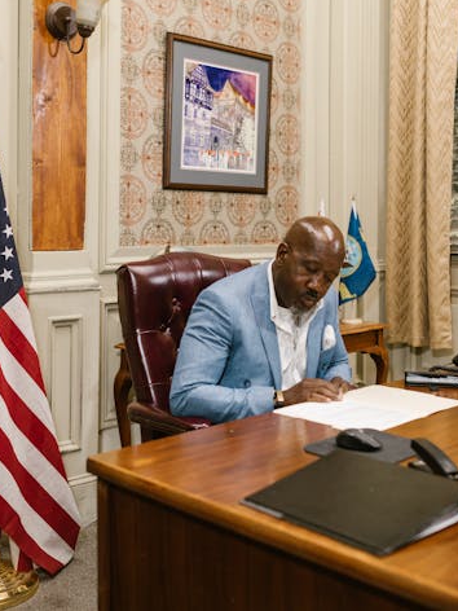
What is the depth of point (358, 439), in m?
1.51
